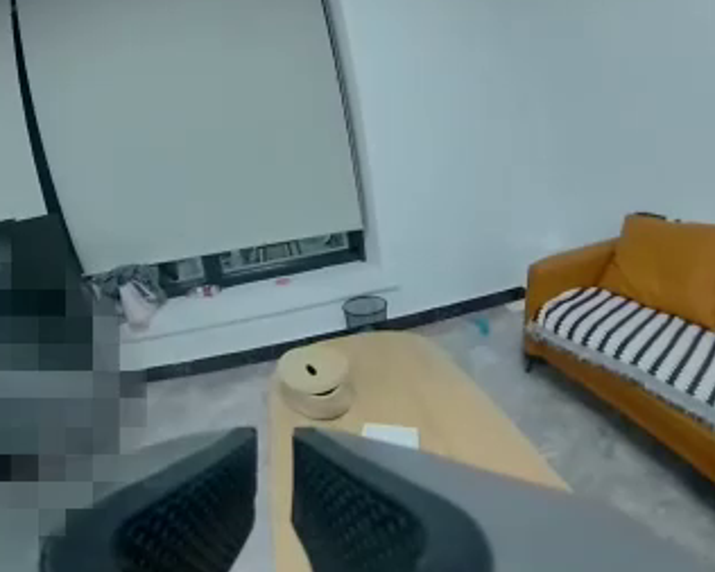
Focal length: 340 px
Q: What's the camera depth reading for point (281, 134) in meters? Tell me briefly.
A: The depth of point (281, 134) is 1.60 m.
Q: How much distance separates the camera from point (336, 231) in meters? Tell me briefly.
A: Point (336, 231) sits 1.81 m from the camera.
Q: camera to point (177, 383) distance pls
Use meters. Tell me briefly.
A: Relative to the camera, point (177, 383) sits at a depth of 1.61 m.
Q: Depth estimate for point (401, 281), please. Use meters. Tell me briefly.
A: The distance from the camera to point (401, 281) is 1.85 m.
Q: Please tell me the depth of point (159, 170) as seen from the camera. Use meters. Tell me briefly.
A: The distance between the lens and point (159, 170) is 1.49 m.
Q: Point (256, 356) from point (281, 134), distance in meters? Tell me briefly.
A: Measured in 3D, the distance from point (256, 356) to point (281, 134) is 1.17 m.
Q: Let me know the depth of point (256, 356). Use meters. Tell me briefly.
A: From the viewpoint of this photo, point (256, 356) is 1.74 m away.
